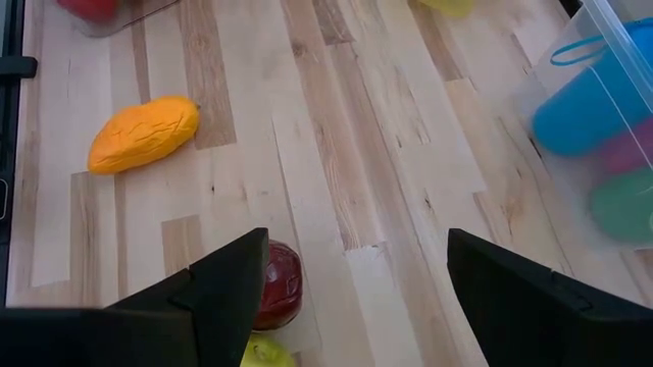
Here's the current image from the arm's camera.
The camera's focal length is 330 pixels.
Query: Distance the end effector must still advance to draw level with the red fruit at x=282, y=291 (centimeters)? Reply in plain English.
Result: Ignoring sideways offset, the red fruit at x=282, y=291 is ahead of the fingertips along the gripper's pointing direction by 11.9 centimeters.
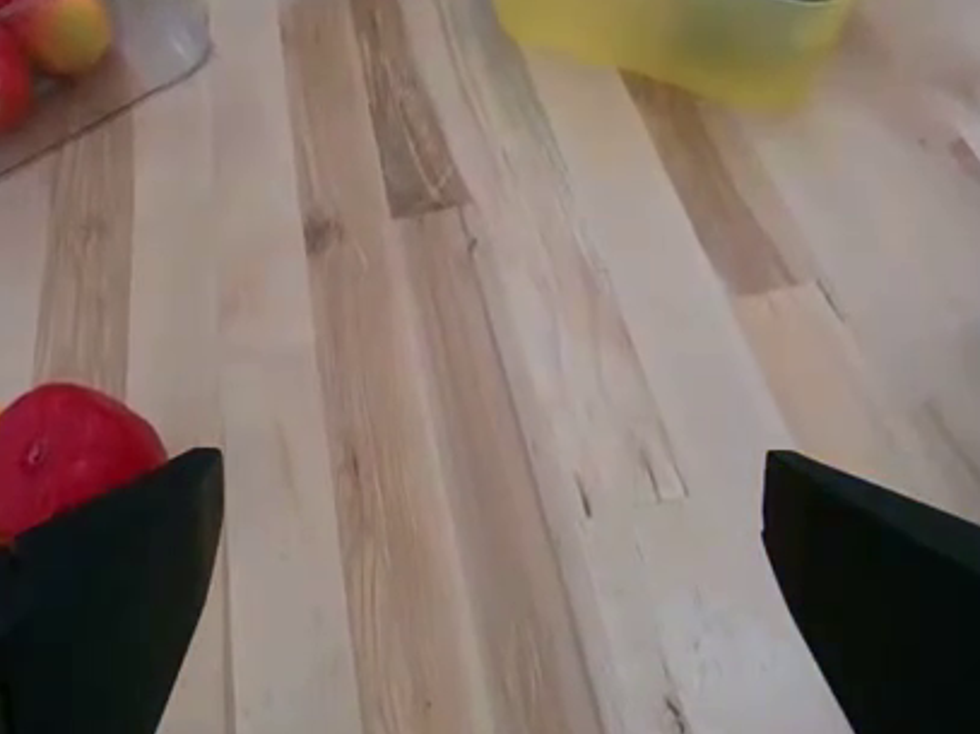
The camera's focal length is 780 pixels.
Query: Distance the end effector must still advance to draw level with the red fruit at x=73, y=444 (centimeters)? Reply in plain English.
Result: Ignoring sideways offset, the red fruit at x=73, y=444 is ahead of the fingertips along the gripper's pointing direction by 15.1 centimeters.
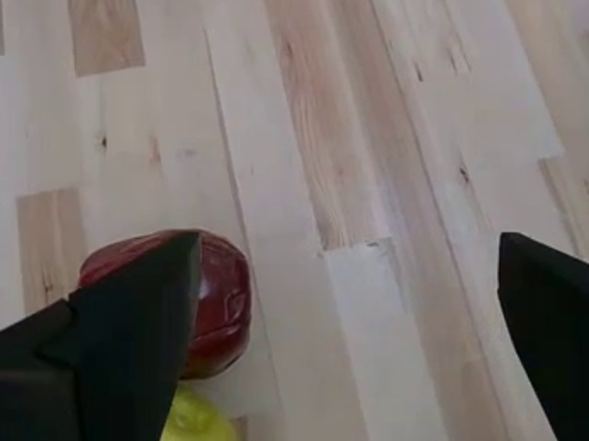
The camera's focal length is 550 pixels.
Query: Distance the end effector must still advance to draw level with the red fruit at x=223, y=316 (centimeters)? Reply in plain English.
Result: Ignoring sideways offset, the red fruit at x=223, y=316 is ahead of the fingertips along the gripper's pointing direction by 12.2 centimeters.
